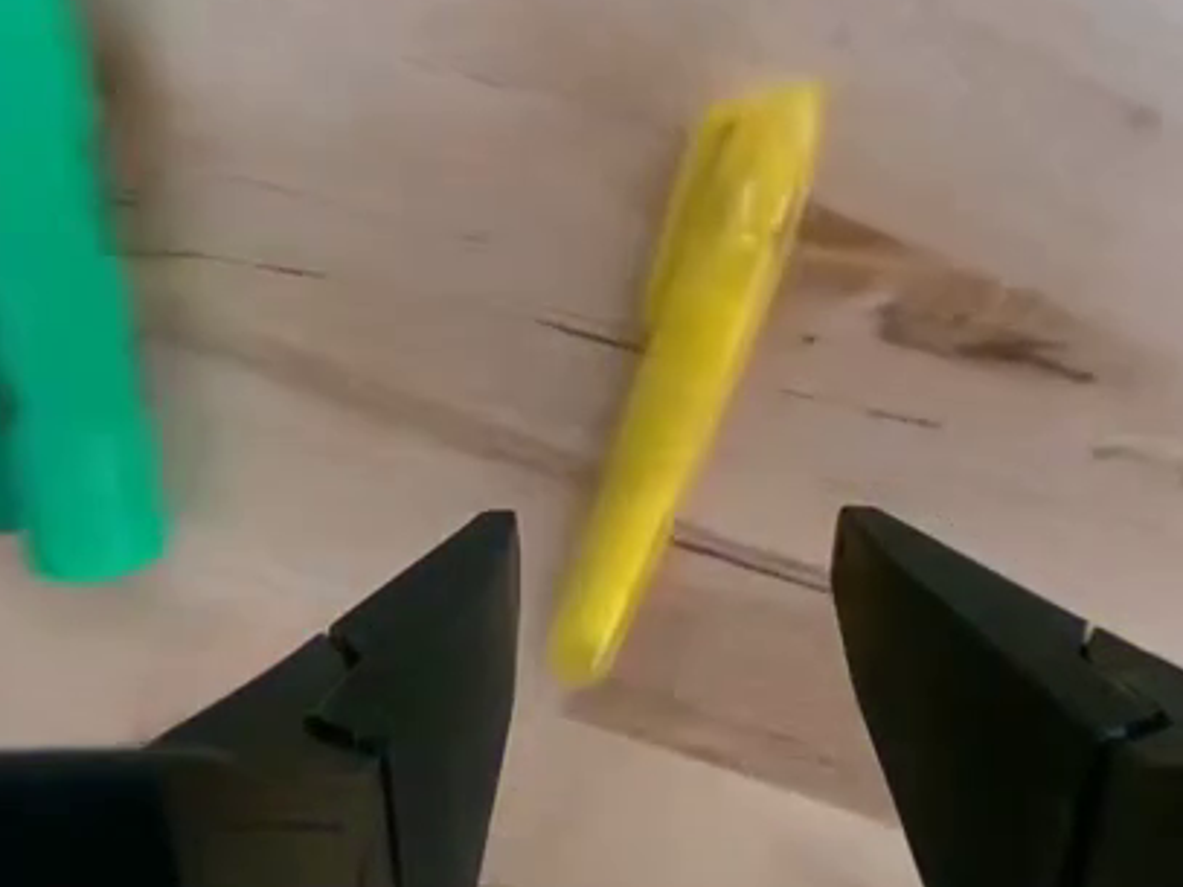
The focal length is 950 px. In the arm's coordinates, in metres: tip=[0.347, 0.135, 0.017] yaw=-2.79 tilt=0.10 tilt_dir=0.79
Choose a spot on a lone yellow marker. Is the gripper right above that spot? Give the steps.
Lone yellow marker: at (690, 367)
Where the gripper would land: (688, 449)
Error right in the image ≈ -0.001 m
Error up in the image ≈ 0.012 m
Image right, in the arm's axes = (cos(yaw), sin(yaw)) = (cos(-2.79), sin(-2.79)) = (-0.939, -0.344)
Image up, in the arm's axes = (-sin(yaw), cos(yaw)) = (0.344, -0.939)
Move = error right * image right + error up * image up = -0.001 * (-0.939, -0.344) + 0.012 * (0.344, -0.939) = (0.005, -0.011) m
New position = tip + move = (0.347, 0.135) + (0.005, -0.011) = (0.352, 0.124) m
Distance to move = sqrt(0.005^2 + (-0.011)^2) = 0.012 m
Lined up (within 0.02 m)? 0.012 < 0.02, so yes
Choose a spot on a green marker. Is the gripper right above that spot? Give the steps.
Green marker: at (15, 210)
Where the gripper would land: (688, 449)
Error right in the image ≈ -0.079 m
Error up in the image ≈ 0.035 m
Image right, in the arm's axes = (cos(yaw), sin(yaw)) = (cos(-2.79), sin(-2.79)) = (-0.939, -0.344)
Image up, in the arm's axes = (-sin(yaw), cos(yaw)) = (0.344, -0.939)
Move = error right * image right + error up * image up = -0.079 * (-0.939, -0.344) + 0.035 * (0.344, -0.939) = (0.086, -0.006) m
New position = tip + move = (0.347, 0.135) + (0.086, -0.006) = (0.433, 0.129) m
Distance to move = sqrt(0.086^2 + (-0.006)^2) = 0.086 m
Lined up (within 0.02 m)? 0.086 >= 0.02, so no
